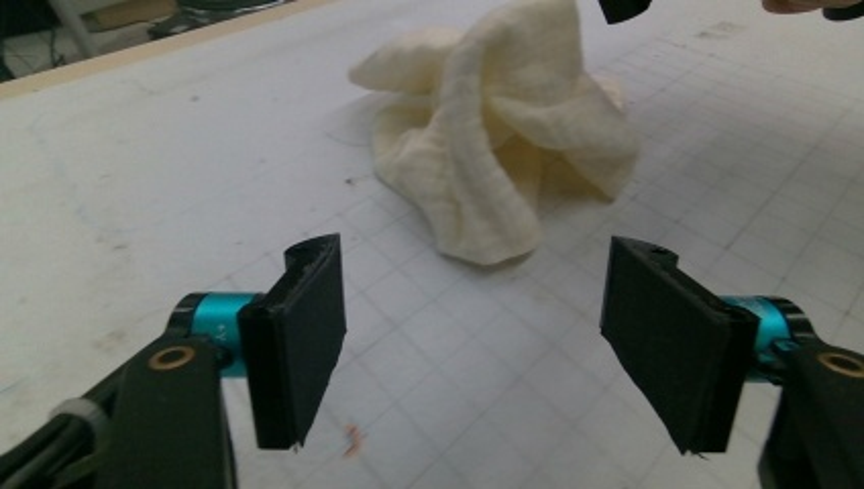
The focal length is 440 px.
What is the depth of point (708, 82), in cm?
31.6
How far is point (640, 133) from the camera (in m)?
0.27
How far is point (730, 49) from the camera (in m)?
0.35
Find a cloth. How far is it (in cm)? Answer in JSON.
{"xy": [500, 113], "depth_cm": 20.8}
